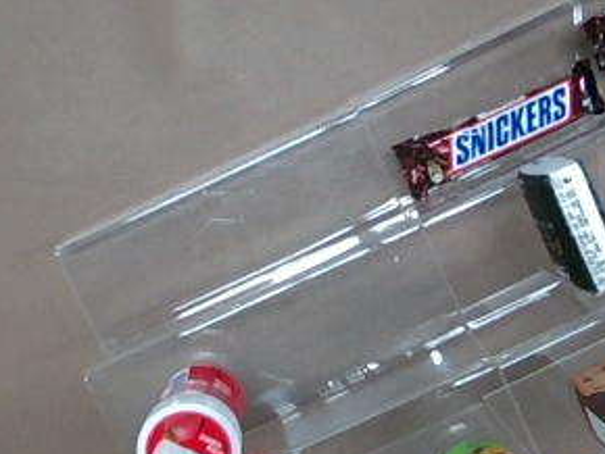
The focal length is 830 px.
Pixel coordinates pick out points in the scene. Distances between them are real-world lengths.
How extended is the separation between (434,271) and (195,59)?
0.221 m

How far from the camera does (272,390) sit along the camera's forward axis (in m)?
0.576

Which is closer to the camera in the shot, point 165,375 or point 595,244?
point 595,244

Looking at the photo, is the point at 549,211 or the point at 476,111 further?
the point at 476,111

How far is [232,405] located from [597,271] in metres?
0.211

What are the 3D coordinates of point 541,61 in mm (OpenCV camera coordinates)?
(162, -113, 567)

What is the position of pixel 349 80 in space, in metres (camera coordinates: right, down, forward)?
(0.032, -0.100, 0.567)

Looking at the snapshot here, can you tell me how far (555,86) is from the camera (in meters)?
0.497

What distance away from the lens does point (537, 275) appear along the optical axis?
1.900 feet

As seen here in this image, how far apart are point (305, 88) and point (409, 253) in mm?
134

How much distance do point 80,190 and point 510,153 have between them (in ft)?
0.941

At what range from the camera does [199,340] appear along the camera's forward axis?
56.7 cm

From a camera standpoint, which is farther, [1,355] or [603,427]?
[1,355]

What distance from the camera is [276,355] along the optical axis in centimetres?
57.4

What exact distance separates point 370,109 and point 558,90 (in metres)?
0.126

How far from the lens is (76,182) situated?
566 mm

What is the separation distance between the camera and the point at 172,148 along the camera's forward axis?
22.34 inches

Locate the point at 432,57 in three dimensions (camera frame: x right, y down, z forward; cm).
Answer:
(8.9, -11.6, 56.7)

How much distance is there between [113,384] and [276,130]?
206mm

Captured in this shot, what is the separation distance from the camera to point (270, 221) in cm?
56.8

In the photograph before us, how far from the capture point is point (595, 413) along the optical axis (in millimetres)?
444
